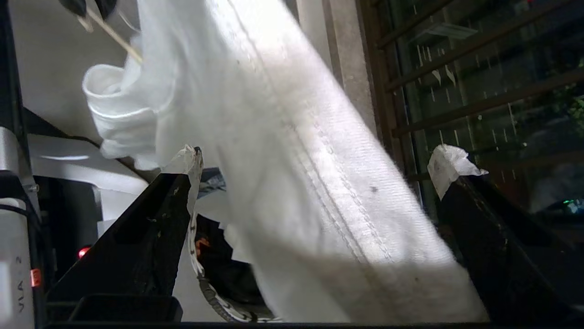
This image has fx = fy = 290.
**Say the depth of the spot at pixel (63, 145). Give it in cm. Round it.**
approximately 56cm

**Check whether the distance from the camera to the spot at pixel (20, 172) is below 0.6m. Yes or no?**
yes

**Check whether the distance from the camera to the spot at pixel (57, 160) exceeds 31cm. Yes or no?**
yes

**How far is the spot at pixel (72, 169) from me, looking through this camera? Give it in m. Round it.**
approximately 0.55m

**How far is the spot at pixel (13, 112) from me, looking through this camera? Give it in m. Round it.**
approximately 0.35m

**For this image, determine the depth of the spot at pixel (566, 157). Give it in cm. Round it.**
approximately 50cm

